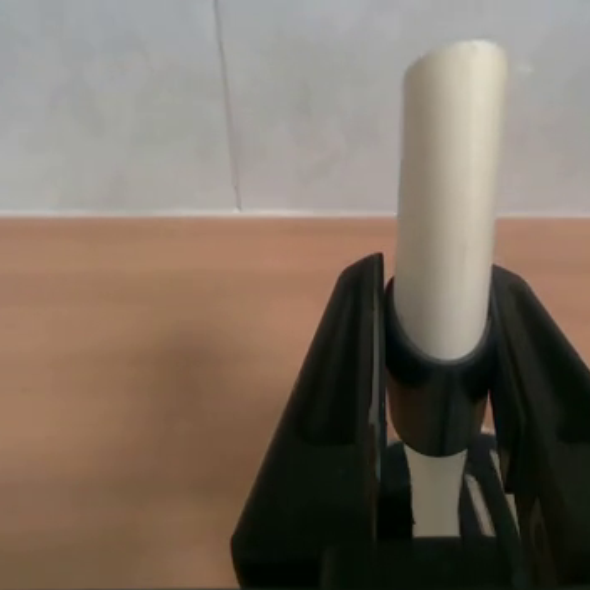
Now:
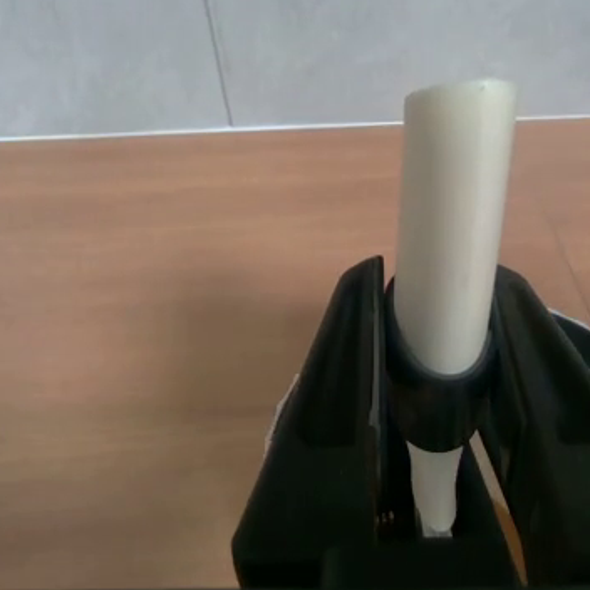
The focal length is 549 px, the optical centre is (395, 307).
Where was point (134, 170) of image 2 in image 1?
[148, 247]
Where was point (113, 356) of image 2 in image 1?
[122, 428]
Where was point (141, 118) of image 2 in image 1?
[156, 197]
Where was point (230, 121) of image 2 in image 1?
[238, 205]
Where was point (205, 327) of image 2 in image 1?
[210, 403]
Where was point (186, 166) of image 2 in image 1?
[197, 246]
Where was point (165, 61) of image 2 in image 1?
[184, 150]
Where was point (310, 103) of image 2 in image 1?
[314, 192]
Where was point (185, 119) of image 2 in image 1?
[197, 201]
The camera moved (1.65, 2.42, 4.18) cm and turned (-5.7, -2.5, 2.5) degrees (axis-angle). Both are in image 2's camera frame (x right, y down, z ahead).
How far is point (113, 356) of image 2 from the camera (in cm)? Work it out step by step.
In image 1: (122, 428)
Lens distortion: small
Without the rotation = (122, 428) rotated by (5.7, 2.5, -2.5) degrees = (160, 381)
Shift in x = 160 - 113 = 47 px
Pixels from centre = 160 - 395 = -235 px
Depth = (focal length * move right - pixels from centre * move ahead) / shift = (549 * 1.65 - (-235) * 4.18) / 47 = (905.85 - (-982.3)) / 47 = 1888.15 / 47 = 40.2 cm
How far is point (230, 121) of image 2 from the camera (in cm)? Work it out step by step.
In image 1: (238, 205)
Lens distortion: small
Without the rotation = (238, 205) rotated by (5.7, 2.5, -2.5) degrees = (255, 155)
Shift in y = 155 - 121 = 34 px
Pixels from centre = 155 - 307 = -152 px
Depth = (focal length * move down - pixels from centre * move ahead) / shift = (549 * 2.42 - (-152) * 4.18) / 34 = (1328.58 - (-635.36)) / 34 = 1963.94 / 34 = 57.8 cm
